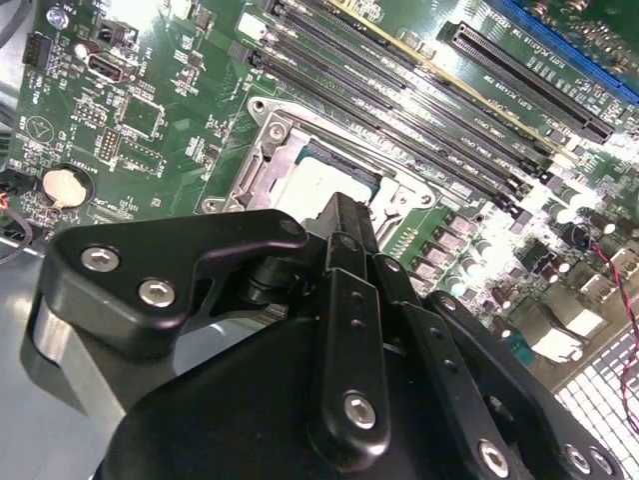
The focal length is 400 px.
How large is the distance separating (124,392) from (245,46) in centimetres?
13.6

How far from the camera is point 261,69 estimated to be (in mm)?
172

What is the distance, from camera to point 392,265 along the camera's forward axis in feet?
0.413

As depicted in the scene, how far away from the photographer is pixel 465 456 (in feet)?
0.208

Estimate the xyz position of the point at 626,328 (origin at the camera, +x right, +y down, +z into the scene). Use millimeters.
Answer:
(159, 47, 201)

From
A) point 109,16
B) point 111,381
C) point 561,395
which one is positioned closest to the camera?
point 111,381

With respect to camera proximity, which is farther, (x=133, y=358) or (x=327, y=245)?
(x=327, y=245)

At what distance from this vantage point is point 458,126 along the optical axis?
0.609 ft

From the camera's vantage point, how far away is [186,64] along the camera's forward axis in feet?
0.567

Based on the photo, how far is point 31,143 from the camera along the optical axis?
0.187 metres

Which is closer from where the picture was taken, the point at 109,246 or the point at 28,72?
the point at 109,246

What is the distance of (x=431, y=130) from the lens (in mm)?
187

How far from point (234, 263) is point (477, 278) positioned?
176mm

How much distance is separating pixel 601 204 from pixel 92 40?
257 millimetres

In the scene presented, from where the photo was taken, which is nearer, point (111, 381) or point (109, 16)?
point (111, 381)

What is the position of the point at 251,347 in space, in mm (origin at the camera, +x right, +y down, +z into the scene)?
(-13, 21, 75)

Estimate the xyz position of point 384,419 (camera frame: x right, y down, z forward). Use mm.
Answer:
(11, 29, 64)

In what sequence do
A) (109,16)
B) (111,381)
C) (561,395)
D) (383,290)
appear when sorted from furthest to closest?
(561,395) > (109,16) > (383,290) > (111,381)

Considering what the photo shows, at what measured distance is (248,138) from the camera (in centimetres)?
18.9

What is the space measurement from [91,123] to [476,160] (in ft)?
0.606

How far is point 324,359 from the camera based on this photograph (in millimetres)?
70

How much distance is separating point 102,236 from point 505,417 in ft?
0.324

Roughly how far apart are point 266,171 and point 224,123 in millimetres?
29
